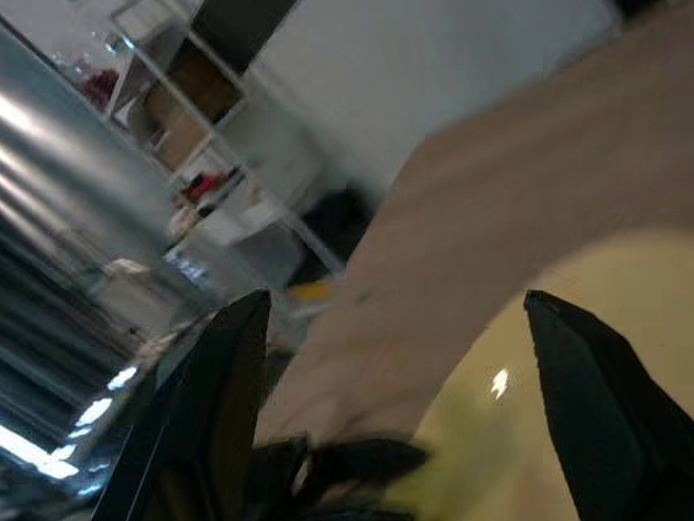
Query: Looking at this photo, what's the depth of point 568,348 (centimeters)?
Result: Maybe 8.9 centimeters.
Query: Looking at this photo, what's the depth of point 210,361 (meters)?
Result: It's roughly 0.078 meters from the lens.
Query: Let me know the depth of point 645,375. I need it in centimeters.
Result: The camera is 7.7 centimeters from point 645,375.
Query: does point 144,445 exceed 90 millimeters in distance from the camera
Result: no
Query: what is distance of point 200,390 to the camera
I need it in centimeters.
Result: That's 7.3 centimeters.
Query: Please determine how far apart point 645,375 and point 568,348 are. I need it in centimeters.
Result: Somewhere around 1.4 centimeters.
